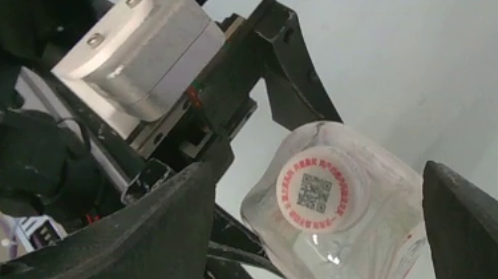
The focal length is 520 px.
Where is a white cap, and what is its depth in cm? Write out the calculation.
Position in the image: (322, 185)
Edges: (276, 189), (368, 189)
Apparent size = 368 − 276 = 92 px
Physical size ≈ 3.2 cm
Distance from the camera = focal length × physical size ÷ apparent size = 520 × 3.2 ÷ 92 = 18.1 cm
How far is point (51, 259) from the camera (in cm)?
8.2
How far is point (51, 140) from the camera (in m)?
0.480
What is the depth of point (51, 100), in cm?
63.4
